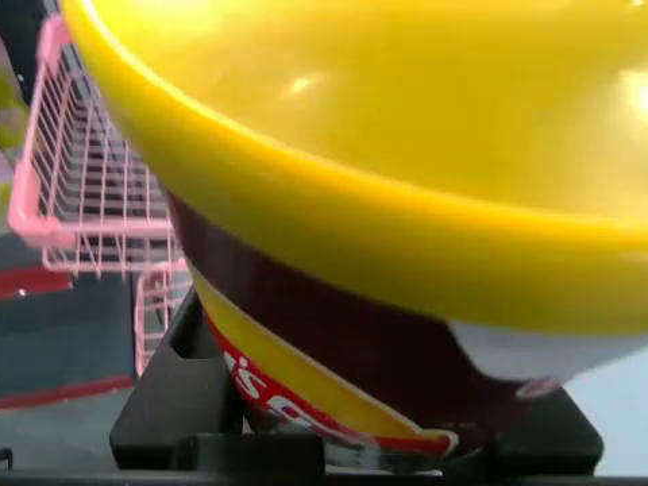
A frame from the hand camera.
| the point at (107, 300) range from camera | 0.927 metres |
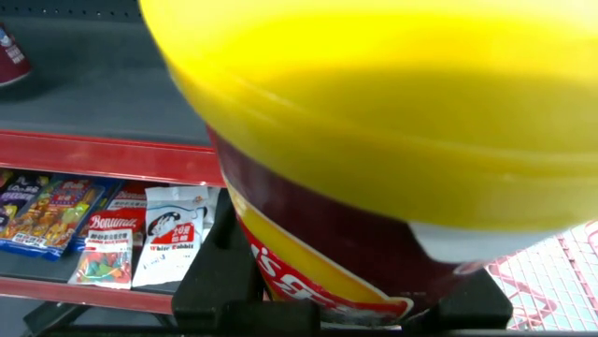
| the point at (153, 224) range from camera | 0.662 metres |
